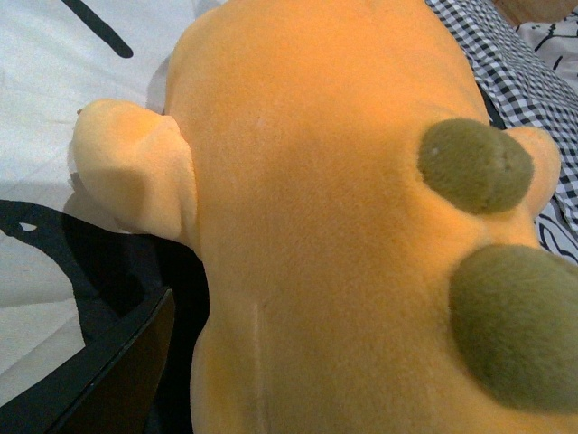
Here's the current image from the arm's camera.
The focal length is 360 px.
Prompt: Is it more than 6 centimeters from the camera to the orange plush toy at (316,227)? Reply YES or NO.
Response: YES.

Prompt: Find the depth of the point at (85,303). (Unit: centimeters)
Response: 12.8 centimeters.

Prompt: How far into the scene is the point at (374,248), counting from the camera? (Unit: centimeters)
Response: 6.4 centimeters.

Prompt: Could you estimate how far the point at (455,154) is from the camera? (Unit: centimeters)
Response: 6.1 centimeters.

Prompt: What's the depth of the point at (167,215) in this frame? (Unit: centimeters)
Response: 11.4 centimeters.

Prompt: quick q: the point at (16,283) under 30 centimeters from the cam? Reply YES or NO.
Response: YES.

